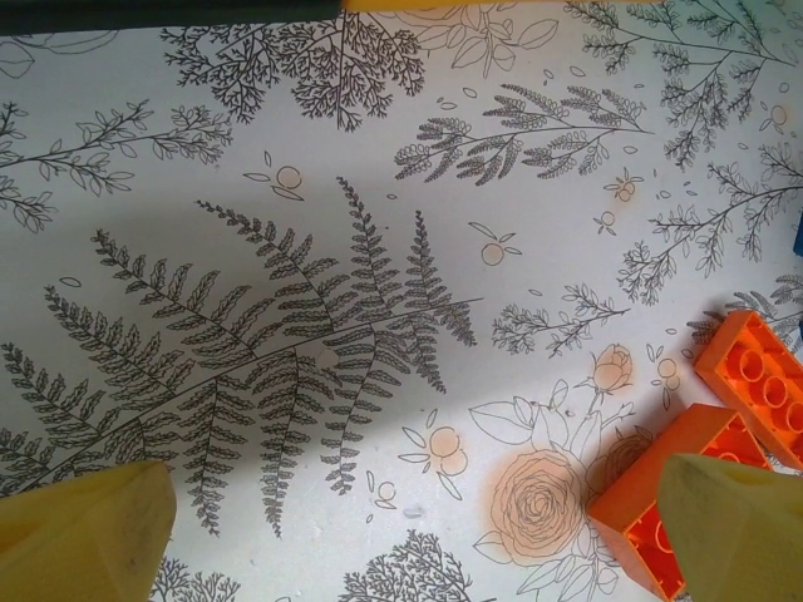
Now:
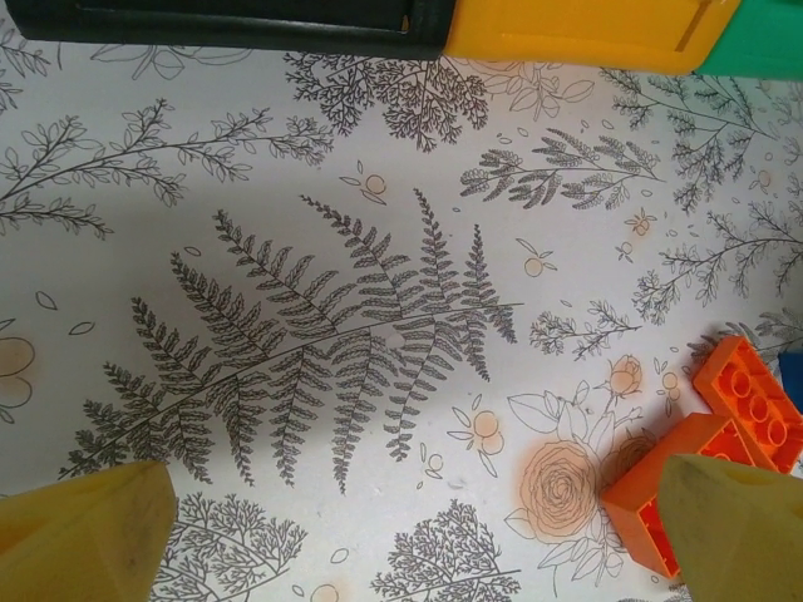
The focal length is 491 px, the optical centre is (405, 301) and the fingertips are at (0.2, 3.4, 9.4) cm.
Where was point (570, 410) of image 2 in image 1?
[546, 414]
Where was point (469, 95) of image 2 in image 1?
[400, 55]
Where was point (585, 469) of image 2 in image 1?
[567, 480]
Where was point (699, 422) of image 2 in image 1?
[702, 414]
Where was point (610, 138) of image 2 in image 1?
[581, 88]
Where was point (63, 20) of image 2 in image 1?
out of view
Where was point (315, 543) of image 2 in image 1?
[250, 595]
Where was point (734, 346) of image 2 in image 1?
[743, 323]
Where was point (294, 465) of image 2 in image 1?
[217, 512]
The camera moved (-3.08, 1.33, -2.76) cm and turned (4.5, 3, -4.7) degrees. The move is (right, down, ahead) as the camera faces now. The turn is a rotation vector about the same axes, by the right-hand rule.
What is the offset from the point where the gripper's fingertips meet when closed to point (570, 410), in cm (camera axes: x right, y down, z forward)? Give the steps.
In image 1: (546, 414)
Lens distortion: small
Without the rotation = (546, 414) rotated by (-4.5, -3, 4.7) degrees = (510, 464)
Shift in x = 510 - 570 = -60 px
Pixels from centre = 510 - 405 = 105 px
Depth = (focal length * move right - pixels from centre * move ahead) / shift = (491 * (-3.08) - 105 * (-2.76)) / (-60) = (-1512.28 - (-289.8)) / (-60) = -1222.48 / (-60) = 20.4 cm
Right of the camera = (x - centre x) * depth / focal length = (570 - 405) * 20.4 / 491 = 6.9 cm
Down from the camera = (y - centre y) * depth / focal length = (410 - 301) * 20.4 / 491 = 4.5 cm
Offset = (right, down, depth) - fingertips = (6.9, 4.5, 20.4) - (0.2, 3.4, 9.4) = (6.7, 1.1, 11.0) cm
Is that point where the fingertips would close? no
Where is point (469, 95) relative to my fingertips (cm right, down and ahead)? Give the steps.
In image 1: (400, 55)
Lens distortion: small
Without the rotation = (400, 55) rotated by (-4.5, -3, 4.7) degrees = (393, 101)
Shift in x = 393 - 469 = -76 px
Pixels from centre = 393 - 405 = -12 px
Depth = (focal length * move right - pixels from centre * move ahead) / shift = (491 * (-3.08) - (-12) * (-2.76)) / (-76) = (-1512.28 - 33.12) / (-76) = -1545.4 / (-76) = 20.3 cm
Right of the camera = (x - centre x) * depth / focal length = (469 - 405) * 20.3 / 491 = 2.6 cm
Down from the camera = (y - centre y) * depth / focal length = (95 - 301) * 20.3 / 491 = -8.5 cm
Offset = (right, down, depth) - fingertips = (2.6, -8.5, 20.3) - (0.2, 3.4, 9.4) = (2.4, -11.9, 10.9) cm
Is that point where the fingertips would close? no
